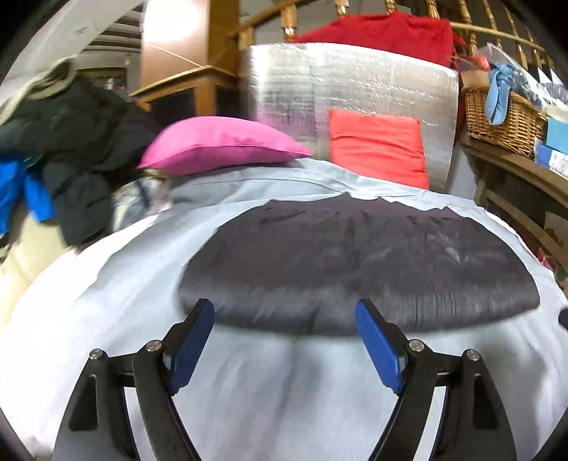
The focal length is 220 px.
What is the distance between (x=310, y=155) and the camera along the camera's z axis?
1.702 feet

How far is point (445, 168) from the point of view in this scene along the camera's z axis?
31.03 inches

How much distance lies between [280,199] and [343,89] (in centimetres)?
66.1

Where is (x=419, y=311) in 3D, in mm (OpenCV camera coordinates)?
(130, 64, 170)

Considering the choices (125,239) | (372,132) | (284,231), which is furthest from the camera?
(372,132)

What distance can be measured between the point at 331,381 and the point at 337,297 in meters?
0.08

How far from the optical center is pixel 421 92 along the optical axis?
0.64m

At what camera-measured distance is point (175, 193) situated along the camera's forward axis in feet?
1.73

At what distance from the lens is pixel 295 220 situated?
32.7 cm

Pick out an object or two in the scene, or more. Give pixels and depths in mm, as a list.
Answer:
- pale blue bed sheet (106, 284): 275 mm

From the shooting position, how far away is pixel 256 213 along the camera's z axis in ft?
1.17

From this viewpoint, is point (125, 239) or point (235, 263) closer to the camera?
point (235, 263)

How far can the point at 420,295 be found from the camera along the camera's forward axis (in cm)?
17.7

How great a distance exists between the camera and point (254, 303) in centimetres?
19.1

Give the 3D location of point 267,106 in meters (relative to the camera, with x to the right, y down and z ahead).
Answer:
(-0.064, -0.620, 0.852)

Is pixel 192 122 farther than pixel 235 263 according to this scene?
Yes

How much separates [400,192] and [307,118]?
1.784 ft

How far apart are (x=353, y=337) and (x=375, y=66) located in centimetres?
101.0
